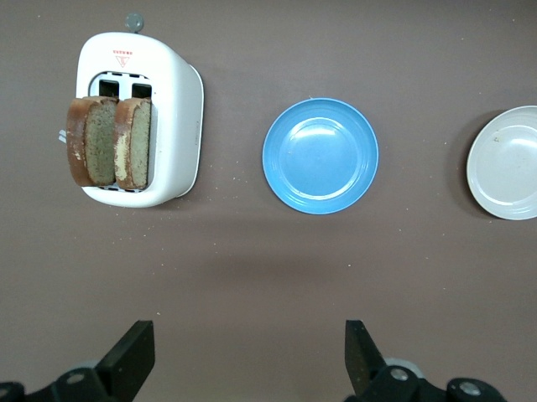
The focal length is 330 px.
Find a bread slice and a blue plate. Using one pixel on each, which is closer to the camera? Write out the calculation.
Bread slice: at (90, 115), depth ≈ 35.0 cm
Blue plate: at (321, 146), depth ≈ 56.9 cm
Depths: 35.0 < 56.9
Closer to the camera: bread slice
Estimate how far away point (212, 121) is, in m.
0.568
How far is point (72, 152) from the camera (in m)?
0.345
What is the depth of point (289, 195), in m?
0.575
